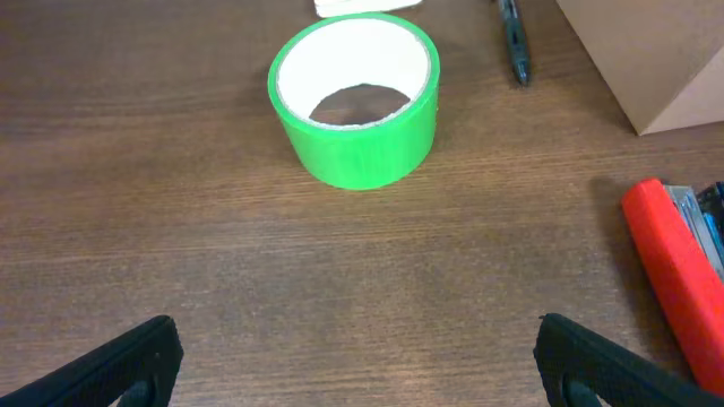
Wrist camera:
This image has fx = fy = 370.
- nearer the camera? pixel (481, 183) or pixel (155, 340)
- pixel (155, 340)
- Please determine whether pixel (307, 84) is closer to the camera than pixel (155, 114). (yes/no)
- yes
- Depth ordering question: pixel (689, 111) in front of pixel (601, 43) relative to the camera? (yes/no)
- yes
- Let me know whether pixel (417, 221) is farther from the camera than 5.3in. (yes/no)
- yes
- Roughly how far is pixel (155, 114) from pixel (689, 111) in the actual scene? A rough figure will do.
- 13in
- Measure how far pixel (155, 340) and pixel (481, 183) are from each other. A rough figure will do.
- 7in
